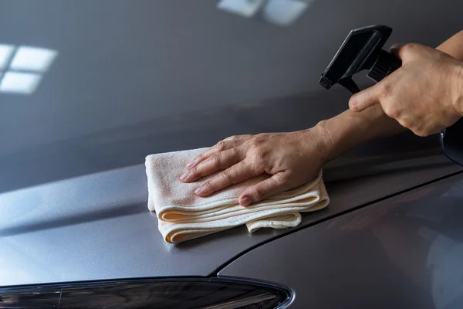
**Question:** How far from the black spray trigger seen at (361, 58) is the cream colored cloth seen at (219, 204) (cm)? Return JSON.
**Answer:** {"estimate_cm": 21.5}

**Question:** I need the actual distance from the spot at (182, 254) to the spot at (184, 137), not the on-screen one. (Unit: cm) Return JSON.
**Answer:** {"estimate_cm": 15.7}

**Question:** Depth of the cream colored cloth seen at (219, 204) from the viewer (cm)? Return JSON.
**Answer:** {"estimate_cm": 84.7}

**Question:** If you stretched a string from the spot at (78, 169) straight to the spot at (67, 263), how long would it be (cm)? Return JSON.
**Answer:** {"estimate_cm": 12.6}

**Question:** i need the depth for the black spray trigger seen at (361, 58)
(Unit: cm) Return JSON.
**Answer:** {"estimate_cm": 84.4}

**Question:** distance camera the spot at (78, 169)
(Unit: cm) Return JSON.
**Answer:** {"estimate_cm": 89.3}

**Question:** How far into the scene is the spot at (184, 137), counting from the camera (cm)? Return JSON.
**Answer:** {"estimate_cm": 91.9}

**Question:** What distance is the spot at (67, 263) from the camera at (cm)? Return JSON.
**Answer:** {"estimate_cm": 80.8}

